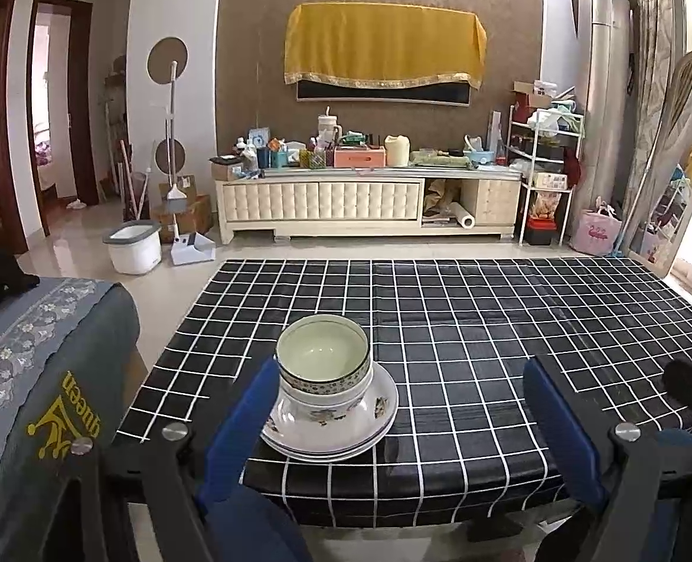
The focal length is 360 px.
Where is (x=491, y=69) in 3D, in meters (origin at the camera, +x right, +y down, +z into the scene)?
(0.835, -1.266, 1.763)

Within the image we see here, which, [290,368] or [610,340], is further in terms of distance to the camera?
[610,340]

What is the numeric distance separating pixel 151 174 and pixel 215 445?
241.0 centimetres

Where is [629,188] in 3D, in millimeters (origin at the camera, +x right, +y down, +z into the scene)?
(1694, -544, 1640)

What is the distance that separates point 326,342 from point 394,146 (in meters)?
1.558

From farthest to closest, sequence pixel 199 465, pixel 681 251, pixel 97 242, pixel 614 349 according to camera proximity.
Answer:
pixel 97 242, pixel 681 251, pixel 614 349, pixel 199 465

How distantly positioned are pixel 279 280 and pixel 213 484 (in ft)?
2.213

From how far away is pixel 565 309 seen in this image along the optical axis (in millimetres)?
609

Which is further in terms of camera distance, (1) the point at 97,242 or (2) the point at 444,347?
(1) the point at 97,242

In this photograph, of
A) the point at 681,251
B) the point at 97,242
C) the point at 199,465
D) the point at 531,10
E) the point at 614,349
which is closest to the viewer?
the point at 199,465

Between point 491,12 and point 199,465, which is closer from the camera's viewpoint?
point 199,465

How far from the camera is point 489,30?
164.6cm

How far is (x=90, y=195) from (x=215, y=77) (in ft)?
6.783

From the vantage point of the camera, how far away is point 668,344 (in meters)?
0.470

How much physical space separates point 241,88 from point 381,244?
125.5 centimetres

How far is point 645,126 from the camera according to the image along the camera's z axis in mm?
1423

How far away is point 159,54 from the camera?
5.602 feet

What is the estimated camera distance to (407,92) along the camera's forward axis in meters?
1.814

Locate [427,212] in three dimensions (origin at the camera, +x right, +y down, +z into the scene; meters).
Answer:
(0.460, -0.389, 2.002)

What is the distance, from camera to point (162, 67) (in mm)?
1752

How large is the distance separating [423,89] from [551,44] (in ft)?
3.098

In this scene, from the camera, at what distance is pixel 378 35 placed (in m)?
1.647

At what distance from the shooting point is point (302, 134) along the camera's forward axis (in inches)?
78.80
